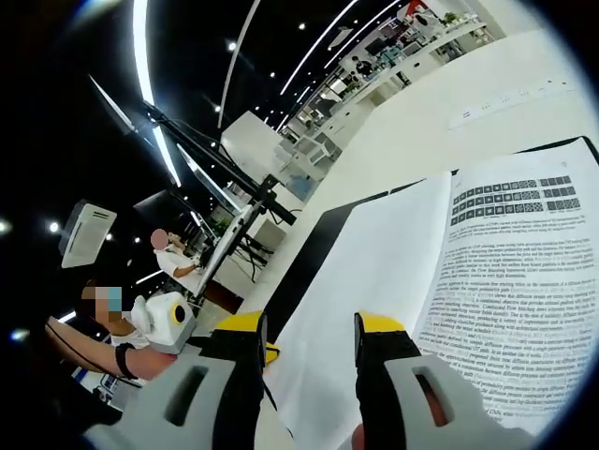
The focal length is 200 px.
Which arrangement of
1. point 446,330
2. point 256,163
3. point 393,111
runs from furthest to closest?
1. point 256,163
2. point 393,111
3. point 446,330

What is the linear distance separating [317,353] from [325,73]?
631.2 cm

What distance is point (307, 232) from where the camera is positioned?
17.61 inches

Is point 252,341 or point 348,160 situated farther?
point 348,160

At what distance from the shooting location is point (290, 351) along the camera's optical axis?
20.9cm

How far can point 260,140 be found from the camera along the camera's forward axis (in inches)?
163.13

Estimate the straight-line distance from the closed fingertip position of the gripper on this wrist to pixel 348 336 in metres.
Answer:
0.06

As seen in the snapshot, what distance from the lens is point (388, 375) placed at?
5.0cm

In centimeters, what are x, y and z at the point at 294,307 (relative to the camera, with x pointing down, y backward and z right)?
(11.6, -27.7, -1.8)

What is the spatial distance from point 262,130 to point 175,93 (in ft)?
7.86

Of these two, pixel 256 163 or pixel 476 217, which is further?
pixel 256 163

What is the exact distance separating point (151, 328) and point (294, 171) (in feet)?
13.25

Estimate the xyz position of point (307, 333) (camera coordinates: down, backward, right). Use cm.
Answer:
(12.3, -21.1, 0.1)

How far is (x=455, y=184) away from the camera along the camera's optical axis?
0.16 metres

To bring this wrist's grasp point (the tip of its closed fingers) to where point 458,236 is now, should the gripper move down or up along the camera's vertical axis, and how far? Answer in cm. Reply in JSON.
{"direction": "up", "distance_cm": 5.6}

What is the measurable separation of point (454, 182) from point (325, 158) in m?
3.19

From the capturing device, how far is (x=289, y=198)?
1.96 m

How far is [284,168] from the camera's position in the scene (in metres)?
4.06

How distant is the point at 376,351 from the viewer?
2.68 inches

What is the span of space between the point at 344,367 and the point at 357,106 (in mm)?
2657

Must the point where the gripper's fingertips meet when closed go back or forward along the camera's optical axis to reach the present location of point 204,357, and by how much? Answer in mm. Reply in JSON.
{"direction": "back", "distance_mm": 70}

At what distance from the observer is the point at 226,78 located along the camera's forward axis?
8.581 feet

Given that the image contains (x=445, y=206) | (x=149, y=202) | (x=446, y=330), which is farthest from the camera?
(x=149, y=202)

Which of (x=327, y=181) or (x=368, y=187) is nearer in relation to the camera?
(x=368, y=187)

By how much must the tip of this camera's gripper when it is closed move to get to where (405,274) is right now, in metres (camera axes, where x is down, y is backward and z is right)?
(-0.022, -0.031, 0.083)

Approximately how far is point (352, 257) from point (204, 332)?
0.23 meters

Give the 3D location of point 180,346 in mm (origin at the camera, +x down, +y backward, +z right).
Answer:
(143, -174, -154)
